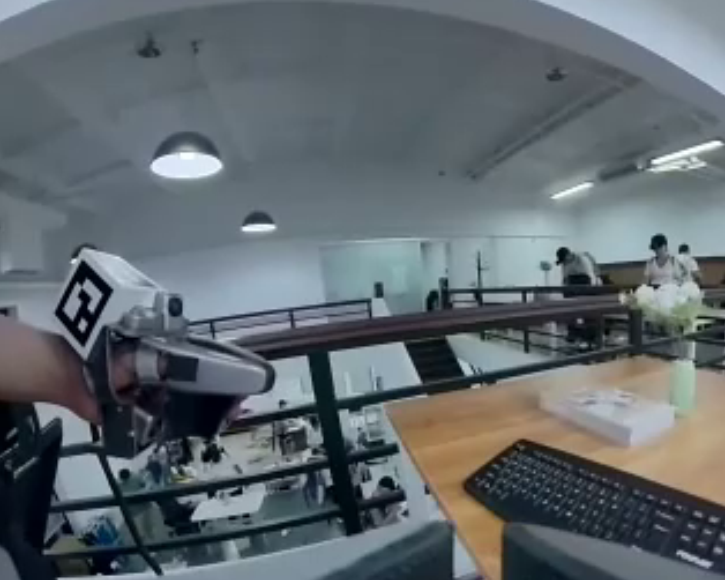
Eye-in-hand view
<question>How far away from the viewer does the point at <527, 548> sit? Tell me briefly.</question>
<answer>Looks like 0.07m.</answer>
<question>Looking at this photo, is the point at <236, 271> farther from the camera than the point at <513, 488>? True or false?</question>
<answer>True.</answer>
<question>Straight-line distance, the point at <592, 139> to the point at <700, 220>? Tell me briefly.</question>
<answer>Estimated: 2.44m.</answer>
<question>how about the point at <241, 119>, is it farther than 10m from the camera
True or false?</question>
<answer>False.</answer>
